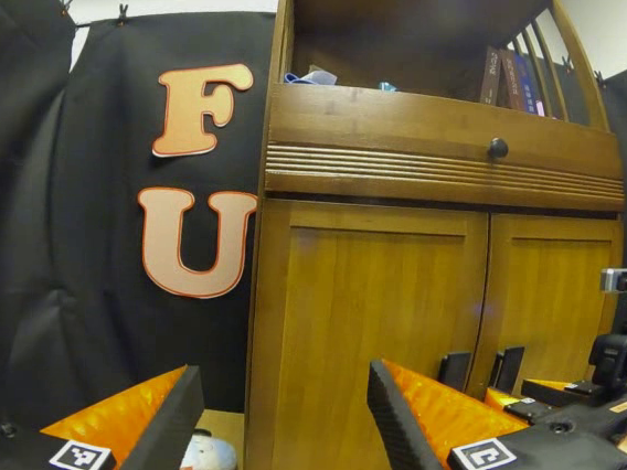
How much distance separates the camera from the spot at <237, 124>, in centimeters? 89 cm
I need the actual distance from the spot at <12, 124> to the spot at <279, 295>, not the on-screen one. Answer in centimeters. 82 cm
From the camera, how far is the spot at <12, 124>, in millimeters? 595 mm
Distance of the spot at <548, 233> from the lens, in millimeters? 418 mm
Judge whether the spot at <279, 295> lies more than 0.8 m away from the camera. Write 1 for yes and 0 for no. 0
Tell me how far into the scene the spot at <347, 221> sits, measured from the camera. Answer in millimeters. 396 mm
